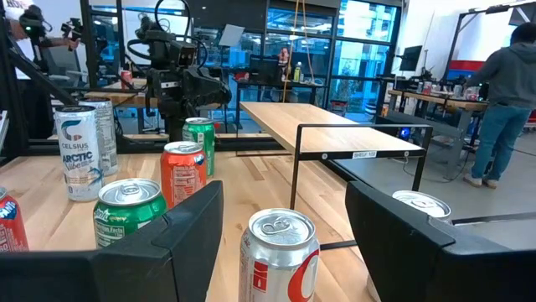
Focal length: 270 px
measured fingertip distance to the orange-red can at [182, 164] - 29.0 cm
alignment offset from the tool axis to the silver can at [280, 246] - 0.1 cm to the left; 7.8 cm down
the green can at [131, 204] lateral side relative to the gripper - Left
forward TCP travel left to the silver can at [280, 246] - 6.3 cm
